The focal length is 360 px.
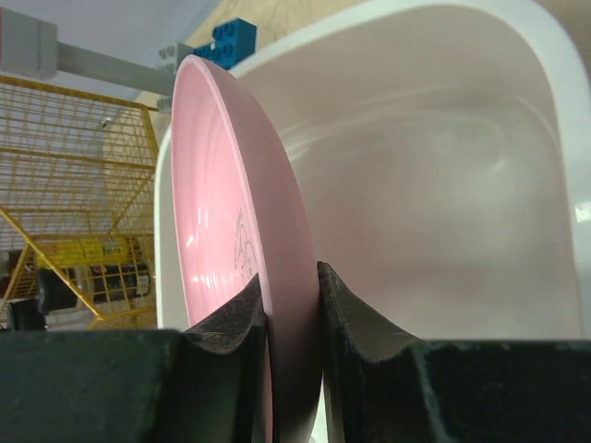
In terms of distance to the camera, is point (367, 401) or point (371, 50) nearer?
point (367, 401)

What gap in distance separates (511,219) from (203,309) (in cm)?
20.0

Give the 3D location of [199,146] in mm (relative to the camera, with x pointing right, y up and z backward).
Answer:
(-64, 50, -225)

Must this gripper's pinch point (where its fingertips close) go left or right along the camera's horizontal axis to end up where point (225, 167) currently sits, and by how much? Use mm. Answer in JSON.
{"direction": "left", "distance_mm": 46}

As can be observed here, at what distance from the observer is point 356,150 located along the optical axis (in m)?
0.239

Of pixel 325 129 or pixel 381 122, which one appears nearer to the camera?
pixel 381 122

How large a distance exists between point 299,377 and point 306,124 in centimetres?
18.9

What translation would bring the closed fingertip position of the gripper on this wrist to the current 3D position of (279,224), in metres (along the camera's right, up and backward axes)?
(-0.005, 0.019, 0.054)

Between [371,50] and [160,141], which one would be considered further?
[160,141]

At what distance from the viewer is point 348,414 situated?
6.1 centimetres

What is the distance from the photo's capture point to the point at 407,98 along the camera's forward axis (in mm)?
197

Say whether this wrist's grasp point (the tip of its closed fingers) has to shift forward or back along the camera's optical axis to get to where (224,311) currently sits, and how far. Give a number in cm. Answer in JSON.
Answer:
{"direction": "back", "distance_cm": 5.7}

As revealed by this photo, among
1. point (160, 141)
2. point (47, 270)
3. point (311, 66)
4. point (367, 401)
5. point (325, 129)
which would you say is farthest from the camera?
point (160, 141)

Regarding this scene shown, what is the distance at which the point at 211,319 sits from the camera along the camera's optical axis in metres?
0.088

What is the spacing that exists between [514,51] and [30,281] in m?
0.428

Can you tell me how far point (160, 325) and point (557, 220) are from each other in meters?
0.264

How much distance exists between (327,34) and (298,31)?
1.8 cm

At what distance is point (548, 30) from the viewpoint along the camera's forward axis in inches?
4.08

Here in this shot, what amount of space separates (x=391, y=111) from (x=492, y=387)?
7.86 inches

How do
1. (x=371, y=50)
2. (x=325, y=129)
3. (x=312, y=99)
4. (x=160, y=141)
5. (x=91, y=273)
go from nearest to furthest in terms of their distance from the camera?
(x=371, y=50), (x=312, y=99), (x=325, y=129), (x=91, y=273), (x=160, y=141)

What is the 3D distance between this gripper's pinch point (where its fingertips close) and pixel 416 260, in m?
0.095

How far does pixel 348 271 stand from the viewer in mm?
250

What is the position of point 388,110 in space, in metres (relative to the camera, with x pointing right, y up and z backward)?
(0.049, 0.068, -0.210)

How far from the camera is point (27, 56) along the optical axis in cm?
22.6

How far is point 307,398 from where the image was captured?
3.62 inches

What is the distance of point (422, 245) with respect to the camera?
0.695 ft

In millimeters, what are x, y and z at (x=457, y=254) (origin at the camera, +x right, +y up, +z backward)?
(85, -15, -198)
